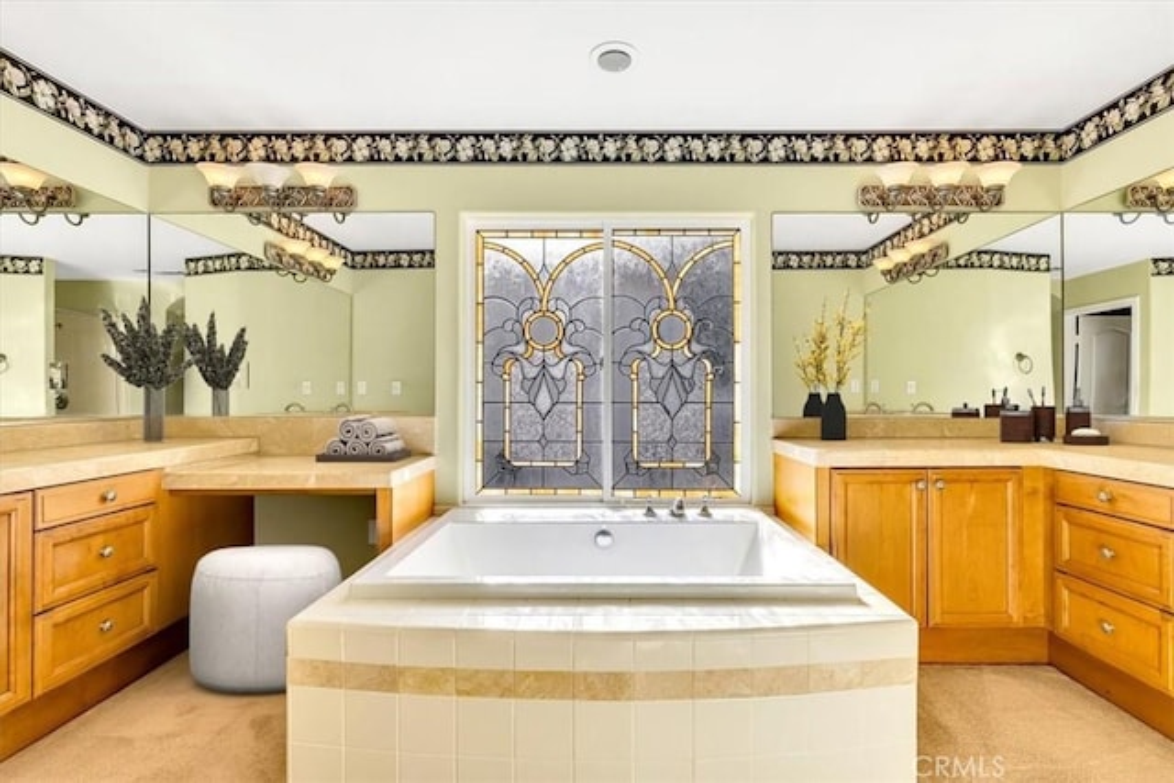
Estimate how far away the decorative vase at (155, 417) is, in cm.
295.1
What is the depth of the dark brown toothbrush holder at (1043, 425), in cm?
299.6
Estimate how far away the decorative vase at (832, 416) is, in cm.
303.5
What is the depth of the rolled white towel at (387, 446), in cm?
290.2
